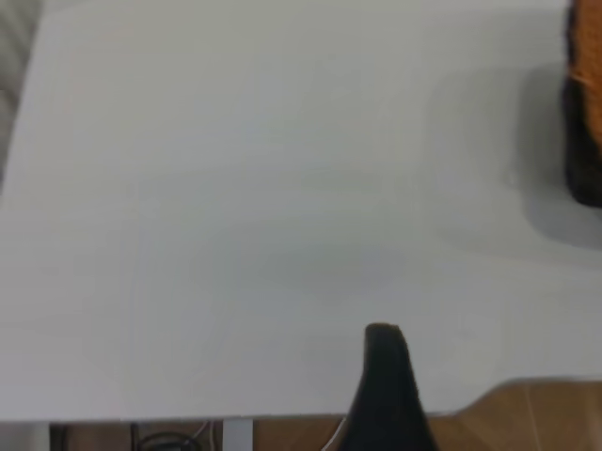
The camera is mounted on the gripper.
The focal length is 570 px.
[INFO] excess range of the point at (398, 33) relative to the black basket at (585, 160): 14.5 centimetres.
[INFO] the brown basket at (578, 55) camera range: 45.3 centimetres.
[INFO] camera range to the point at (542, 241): 51.4 centimetres.
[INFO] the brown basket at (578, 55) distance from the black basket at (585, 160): 8.4 centimetres.
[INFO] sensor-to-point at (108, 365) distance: 47.4 centimetres.
